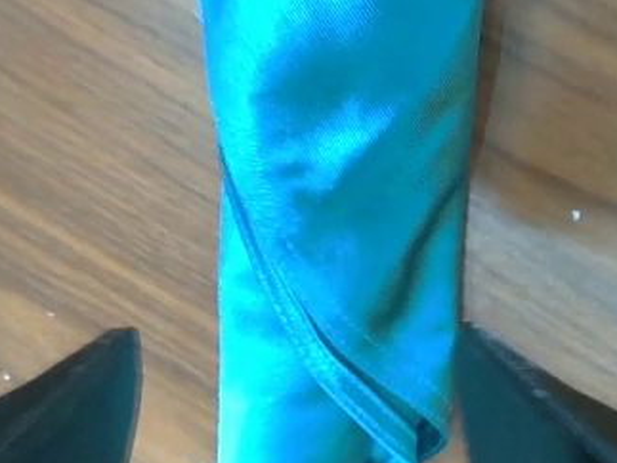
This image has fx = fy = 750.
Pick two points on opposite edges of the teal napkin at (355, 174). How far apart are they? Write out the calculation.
Real size ≈ 5.3 cm
Endpoints: (222, 169), (466, 179)
Size in pixels = √((466 − 222)² + (179 − 169)²) = 244 px
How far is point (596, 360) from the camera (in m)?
0.185
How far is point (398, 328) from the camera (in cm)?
18.1
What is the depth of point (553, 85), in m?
0.159
